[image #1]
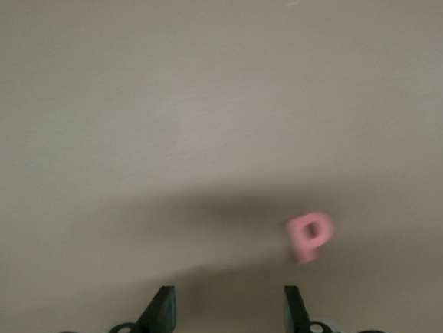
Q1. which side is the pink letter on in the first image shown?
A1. Right

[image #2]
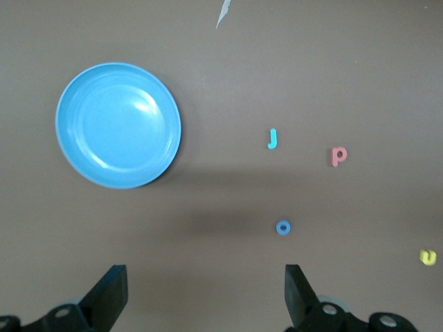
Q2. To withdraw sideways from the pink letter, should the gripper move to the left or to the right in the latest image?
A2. Left

